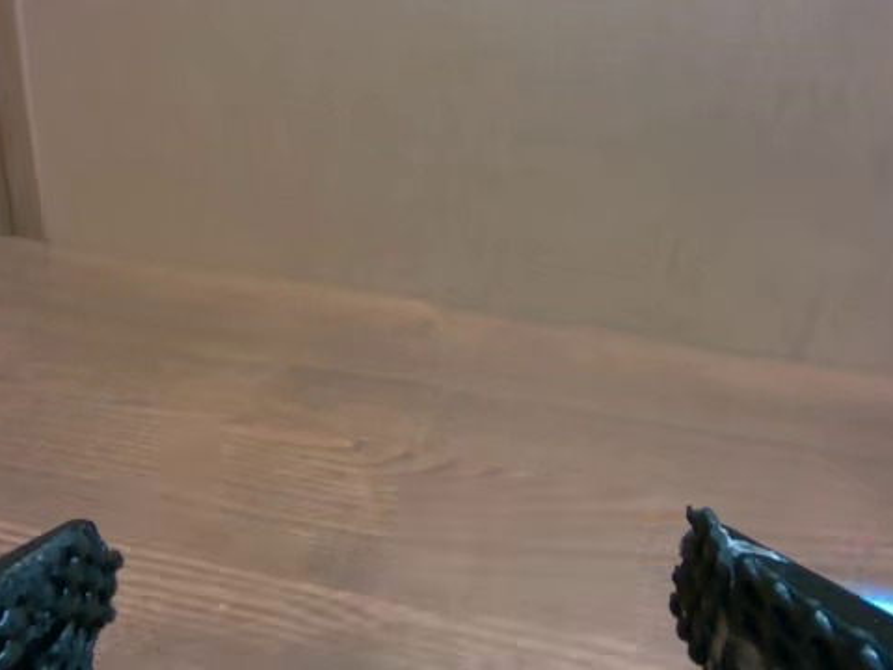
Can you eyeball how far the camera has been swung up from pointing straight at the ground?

~63 degrees.

